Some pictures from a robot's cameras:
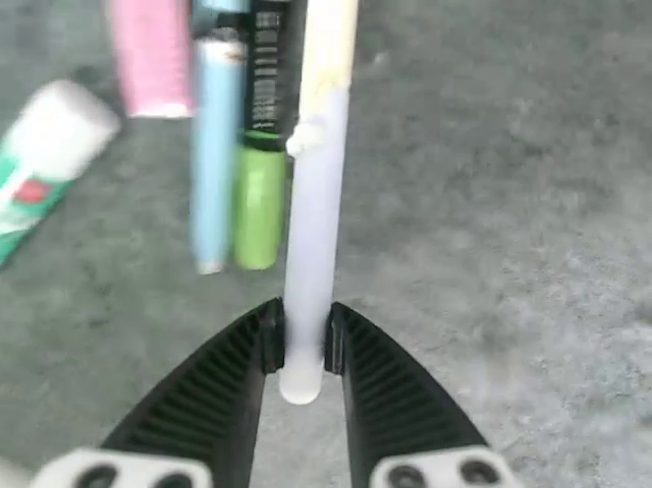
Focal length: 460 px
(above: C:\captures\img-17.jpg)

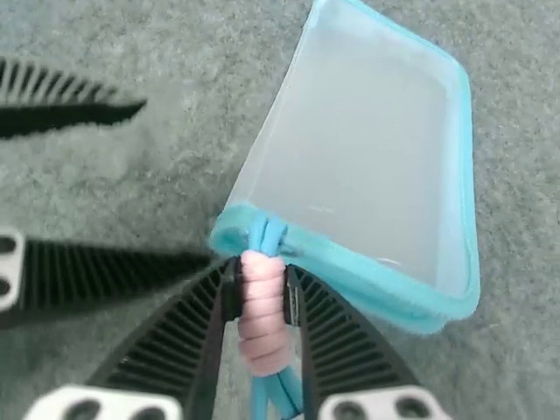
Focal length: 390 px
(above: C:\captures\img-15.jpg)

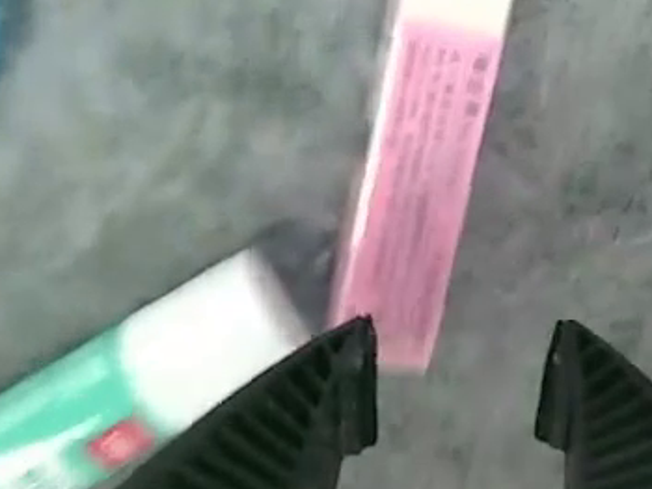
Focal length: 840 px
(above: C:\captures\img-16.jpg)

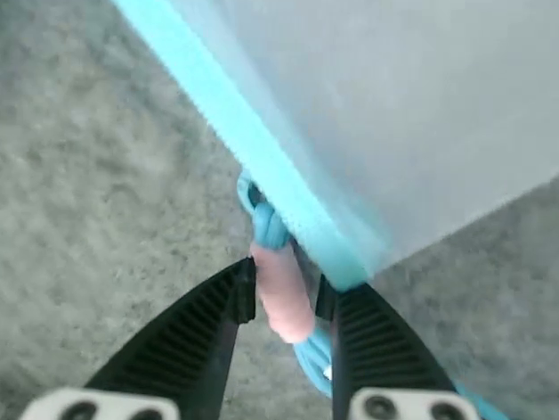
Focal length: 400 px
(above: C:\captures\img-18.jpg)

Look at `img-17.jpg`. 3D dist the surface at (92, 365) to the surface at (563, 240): 0.183 metres
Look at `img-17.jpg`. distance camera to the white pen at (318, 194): 0.117 metres
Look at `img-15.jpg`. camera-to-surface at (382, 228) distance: 0.266 metres
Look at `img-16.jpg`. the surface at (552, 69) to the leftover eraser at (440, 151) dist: 0.027 metres
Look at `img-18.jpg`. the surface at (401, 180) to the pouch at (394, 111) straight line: 0.021 metres
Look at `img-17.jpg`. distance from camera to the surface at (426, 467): 0.072 metres
